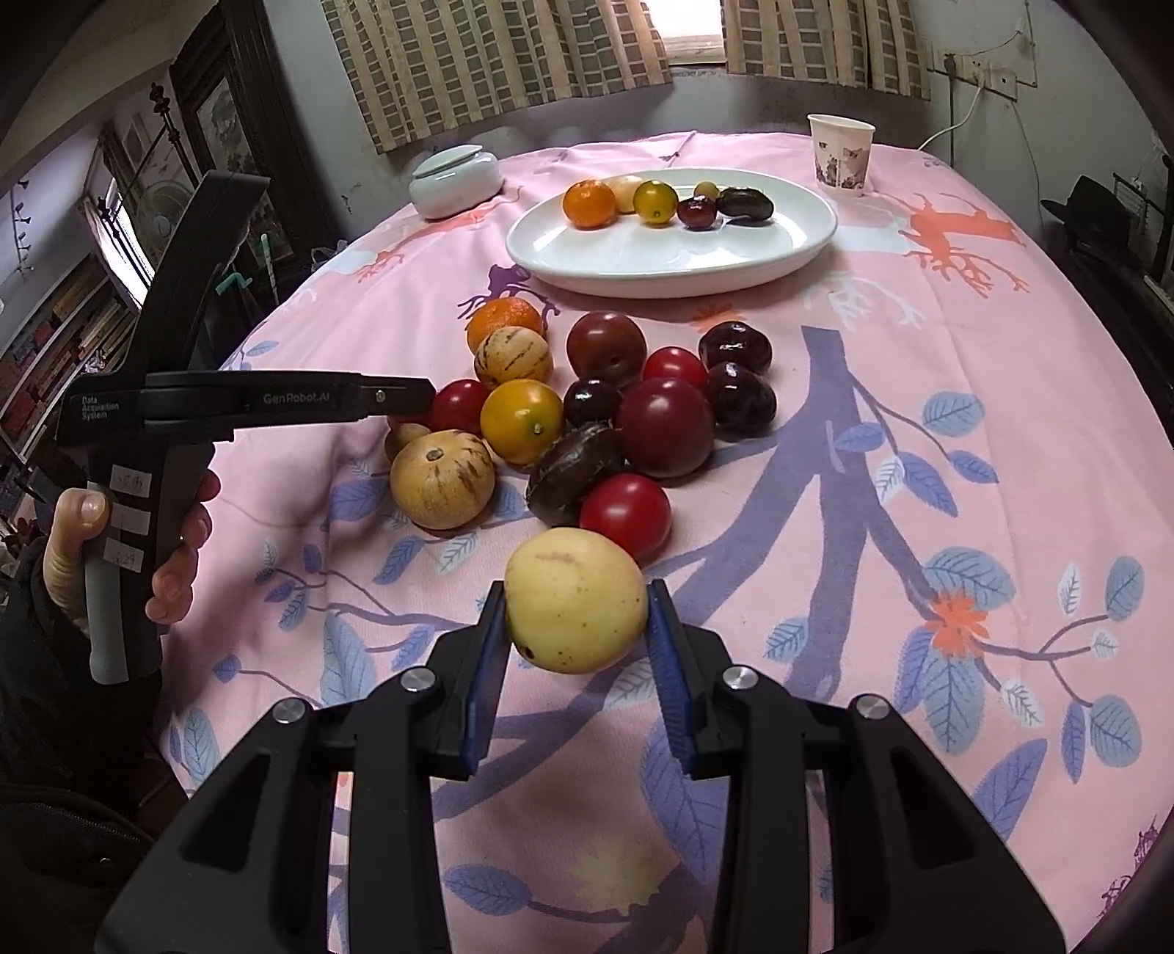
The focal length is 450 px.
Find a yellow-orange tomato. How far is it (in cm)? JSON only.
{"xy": [523, 412], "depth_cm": 18.5}
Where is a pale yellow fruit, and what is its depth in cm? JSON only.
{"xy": [577, 597], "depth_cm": 9.6}
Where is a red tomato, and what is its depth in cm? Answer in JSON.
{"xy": [629, 508], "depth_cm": 15.0}
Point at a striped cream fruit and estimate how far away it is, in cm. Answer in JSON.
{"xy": [511, 352], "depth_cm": 20.8}
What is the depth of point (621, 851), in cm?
9.7
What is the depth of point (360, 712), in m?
0.062
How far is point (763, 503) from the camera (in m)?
0.166
